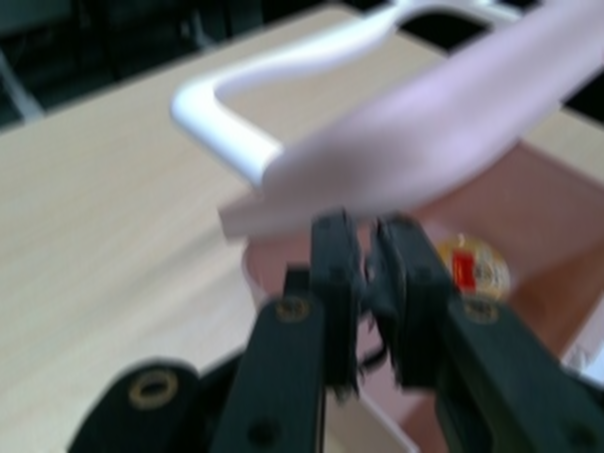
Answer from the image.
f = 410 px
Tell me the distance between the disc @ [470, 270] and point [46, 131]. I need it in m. approx 0.495 m
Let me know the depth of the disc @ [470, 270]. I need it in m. 0.333 m.
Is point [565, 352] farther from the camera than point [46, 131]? no
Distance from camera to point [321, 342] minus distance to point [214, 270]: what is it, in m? Looks like -0.307 m.
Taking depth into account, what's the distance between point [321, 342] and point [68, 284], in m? That's roughly 0.364 m.
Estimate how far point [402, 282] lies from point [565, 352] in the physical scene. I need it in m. ~0.162 m
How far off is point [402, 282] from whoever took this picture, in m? Somewhere near 0.079 m.
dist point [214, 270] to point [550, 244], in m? ~0.279 m
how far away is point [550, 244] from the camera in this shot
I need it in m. 0.305 m.
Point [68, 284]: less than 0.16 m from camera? no
